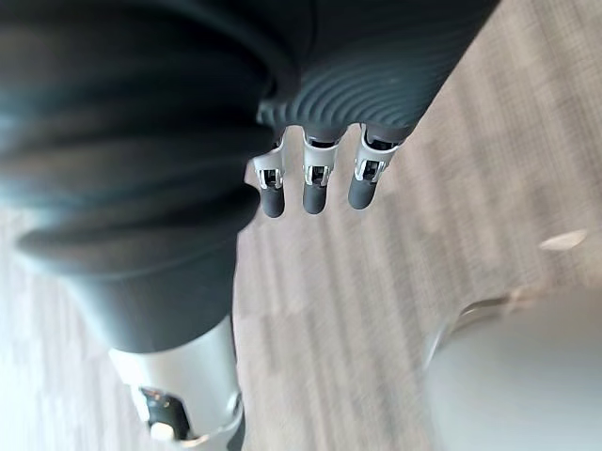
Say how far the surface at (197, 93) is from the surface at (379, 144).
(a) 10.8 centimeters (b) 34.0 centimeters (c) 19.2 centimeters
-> (a) 10.8 centimeters
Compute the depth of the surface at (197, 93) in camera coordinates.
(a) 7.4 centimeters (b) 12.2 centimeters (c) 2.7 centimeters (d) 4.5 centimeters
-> (d) 4.5 centimeters
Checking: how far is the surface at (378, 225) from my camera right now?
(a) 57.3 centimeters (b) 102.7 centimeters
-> (a) 57.3 centimeters
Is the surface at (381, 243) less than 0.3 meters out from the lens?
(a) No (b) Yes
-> (a) No
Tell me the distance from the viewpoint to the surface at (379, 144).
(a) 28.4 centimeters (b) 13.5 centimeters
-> (b) 13.5 centimeters
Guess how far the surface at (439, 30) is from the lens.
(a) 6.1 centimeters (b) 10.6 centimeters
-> (a) 6.1 centimeters
